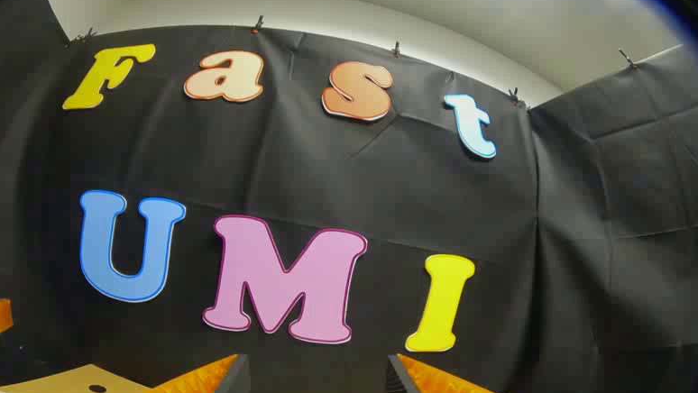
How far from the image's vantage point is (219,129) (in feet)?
2.289

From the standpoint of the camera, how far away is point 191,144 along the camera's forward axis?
25.89 inches

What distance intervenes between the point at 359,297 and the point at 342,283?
6.0 centimetres

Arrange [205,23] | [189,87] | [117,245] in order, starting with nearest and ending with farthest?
[117,245] < [189,87] < [205,23]

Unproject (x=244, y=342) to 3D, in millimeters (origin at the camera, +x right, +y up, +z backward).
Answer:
(-243, -391, -569)

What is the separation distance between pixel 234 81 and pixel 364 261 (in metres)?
0.689

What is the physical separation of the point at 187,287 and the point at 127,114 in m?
0.581

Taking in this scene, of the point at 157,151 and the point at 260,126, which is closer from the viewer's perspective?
the point at 157,151

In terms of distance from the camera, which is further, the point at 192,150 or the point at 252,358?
the point at 192,150

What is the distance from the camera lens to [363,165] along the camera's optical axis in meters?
0.768

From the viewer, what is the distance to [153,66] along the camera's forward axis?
0.672 m

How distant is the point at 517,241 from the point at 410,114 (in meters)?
0.574

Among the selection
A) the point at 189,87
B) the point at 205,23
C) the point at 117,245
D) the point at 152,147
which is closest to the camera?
the point at 117,245

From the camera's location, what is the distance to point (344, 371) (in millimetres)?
610

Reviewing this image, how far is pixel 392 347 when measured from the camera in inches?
25.60

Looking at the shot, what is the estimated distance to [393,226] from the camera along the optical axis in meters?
0.724

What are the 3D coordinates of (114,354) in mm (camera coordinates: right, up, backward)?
(-643, -475, -475)

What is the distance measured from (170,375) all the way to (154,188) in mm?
568

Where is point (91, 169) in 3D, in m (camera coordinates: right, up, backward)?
(-0.678, 0.116, -0.541)

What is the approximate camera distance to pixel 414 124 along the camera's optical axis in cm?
86.6

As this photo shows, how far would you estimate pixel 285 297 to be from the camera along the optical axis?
60.6cm

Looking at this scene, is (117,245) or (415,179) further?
(415,179)

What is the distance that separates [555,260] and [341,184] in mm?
766
